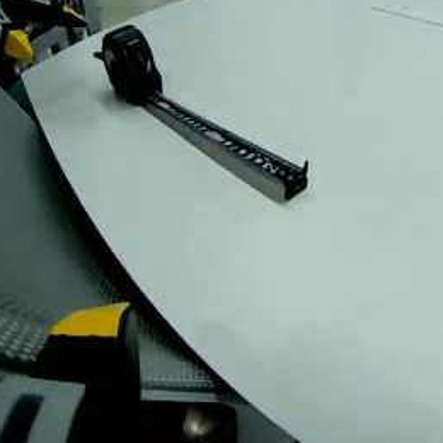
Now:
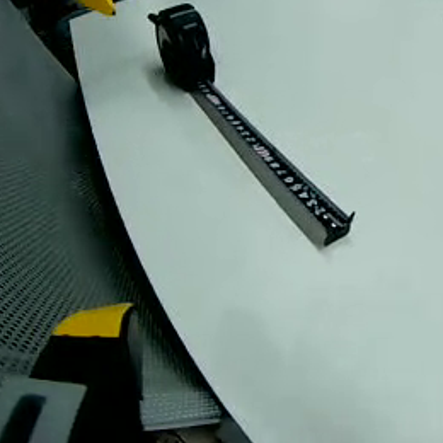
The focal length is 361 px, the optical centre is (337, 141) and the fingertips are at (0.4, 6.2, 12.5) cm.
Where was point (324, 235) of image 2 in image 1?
[283, 190]
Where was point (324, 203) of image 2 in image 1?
[278, 163]
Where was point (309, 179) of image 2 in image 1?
[261, 147]
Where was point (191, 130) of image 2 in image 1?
[147, 136]
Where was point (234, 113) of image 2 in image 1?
[184, 112]
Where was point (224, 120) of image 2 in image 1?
[175, 120]
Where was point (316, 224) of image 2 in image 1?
[274, 182]
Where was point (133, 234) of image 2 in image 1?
[109, 241]
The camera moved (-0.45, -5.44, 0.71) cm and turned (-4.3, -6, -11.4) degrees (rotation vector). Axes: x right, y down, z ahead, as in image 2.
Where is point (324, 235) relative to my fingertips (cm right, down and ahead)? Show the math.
In image 1: (283, 190)
Lens distortion: small
Corrected for the turn = (283, 190) rotated by (4.3, 6, 11.4) degrees = (315, 155)
Shift in y = 155 - 235 = -80 px
Pixels from centre = 155 - 141 = 14 px
Depth = (focal length * move down - pixels from centre * move ahead) / shift = (361 * (-5.44) - 14 * 0.71) / (-80) = (-1963.84 - 9.94) / (-80) = -1973.78 / (-80) = 24.7 cm
Right of the camera ~ -0.9 cm
Down from the camera ~ 6.6 cm
From the fingertips = (right, down, depth) - fingertips = (-0.9, 6.6, 24.7) - (0.4, 6.2, 12.5) = (-1.3, 0.4, 12.2) cm
Would closing now pinch that exact spot? no
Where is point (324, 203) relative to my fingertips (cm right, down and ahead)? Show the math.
In image 1: (278, 163)
Lens distortion: small
Corrected for the turn = (278, 163) rotated by (4.3, 6, 11.4) degrees = (316, 128)
Shift in y = 128 - 203 = -75 px
Pixels from centre = 128 - 141 = -13 px
Depth = (focal length * move down - pixels from centre * move ahead) / shift = (361 * (-5.44) - (-13) * 0.71) / (-75) = (-1963.84 - (-9.23)) / (-75) = -1954.61 / (-75) = 26.1 cm
Right of the camera = (x - centre x) * depth / focal length = (324 - 337) * 26.1 / 361 = -0.9 cm
Down from the camera = (y - centre y) * depth / focal length = (203 - 141) * 26.1 / 361 = 4.5 cm
From the fingertips = (right, down, depth) - fingertips = (-0.9, 4.5, 26.1) - (0.4, 6.2, 12.5) = (-1.3, -1.7, 13.6) cm
Would closing now pinch that exact spot? no
